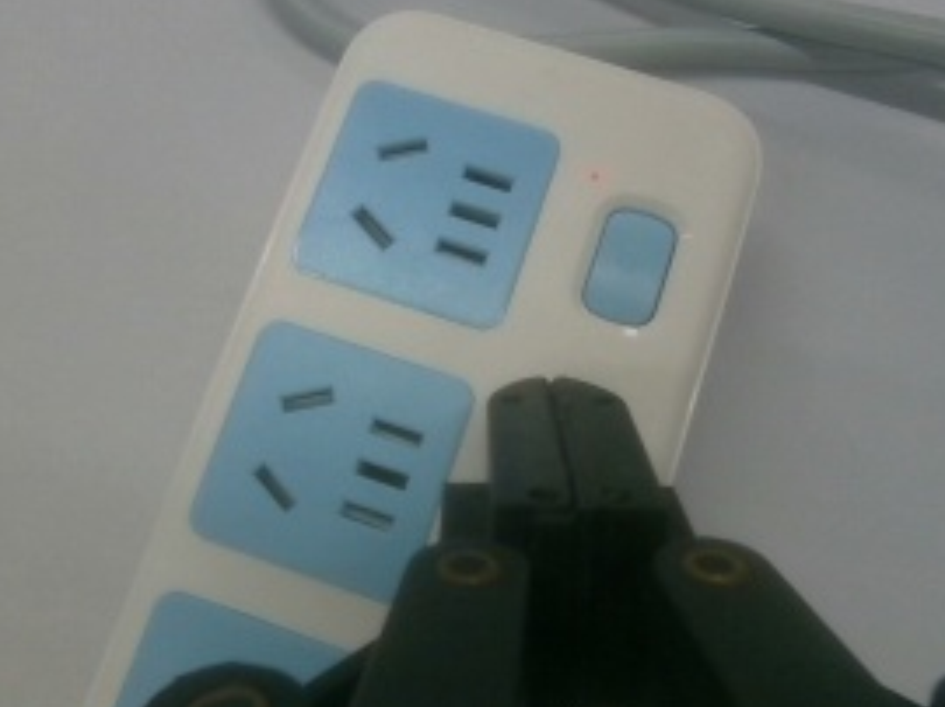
Estimate the actual length of the blue switch. I need it in m. Return JSON.
=> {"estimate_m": 0.018}
how wide the blue switch is in m? Return JSON.
=> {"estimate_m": 0.011}
How far is the blue switch located at column 628, row 267 away from the power strip located at column 418, row 393 in m? Return JSON.
=> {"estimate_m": 0.037}
Tell me the distance from the viewpoint to the power strip. I need it in m. Return JSON.
=> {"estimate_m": 0.112}
